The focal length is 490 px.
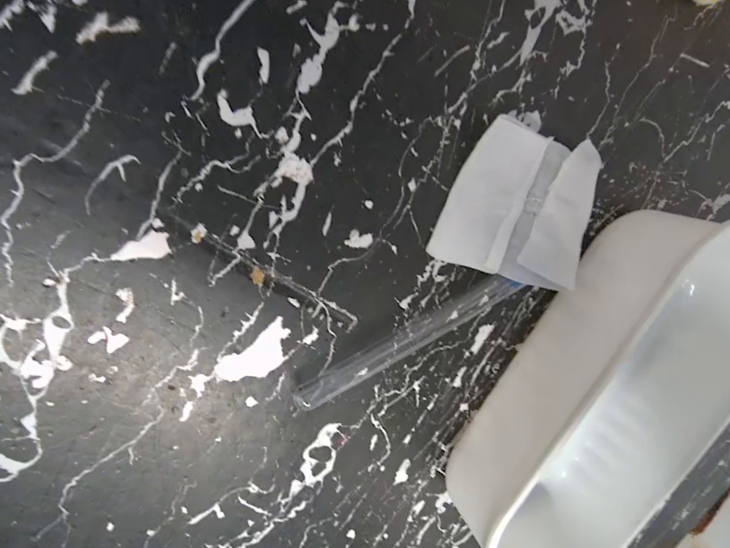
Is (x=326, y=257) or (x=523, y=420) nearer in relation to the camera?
(x=326, y=257)

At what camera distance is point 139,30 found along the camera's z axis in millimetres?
171

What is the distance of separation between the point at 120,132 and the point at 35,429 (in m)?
0.13

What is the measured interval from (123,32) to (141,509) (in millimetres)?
208

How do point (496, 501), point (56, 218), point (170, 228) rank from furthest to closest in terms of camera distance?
1. point (496, 501)
2. point (170, 228)
3. point (56, 218)

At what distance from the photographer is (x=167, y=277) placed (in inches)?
8.05

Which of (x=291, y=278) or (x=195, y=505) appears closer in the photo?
(x=291, y=278)

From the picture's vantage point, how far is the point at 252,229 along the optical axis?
0.21 metres

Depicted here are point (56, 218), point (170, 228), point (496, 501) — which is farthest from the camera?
point (496, 501)

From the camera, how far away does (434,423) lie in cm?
31.9

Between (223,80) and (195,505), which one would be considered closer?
(223,80)

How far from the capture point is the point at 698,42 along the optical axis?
0.30 metres

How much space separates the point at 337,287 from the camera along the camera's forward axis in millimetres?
245

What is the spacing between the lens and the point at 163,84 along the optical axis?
0.589ft

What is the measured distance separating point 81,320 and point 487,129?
204 mm

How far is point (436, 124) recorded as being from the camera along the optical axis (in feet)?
0.78

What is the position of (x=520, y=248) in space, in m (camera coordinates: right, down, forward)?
(0.084, -0.012, 0.275)

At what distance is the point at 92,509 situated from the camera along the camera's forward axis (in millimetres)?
226

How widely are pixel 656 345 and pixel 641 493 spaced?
4.17 inches

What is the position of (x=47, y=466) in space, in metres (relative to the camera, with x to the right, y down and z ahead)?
(-0.146, 0.083, 0.209)

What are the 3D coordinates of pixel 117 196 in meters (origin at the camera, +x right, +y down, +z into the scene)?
(-0.096, -0.028, 0.185)

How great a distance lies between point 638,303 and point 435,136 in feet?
0.48

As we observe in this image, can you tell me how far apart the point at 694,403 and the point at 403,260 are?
27.0cm
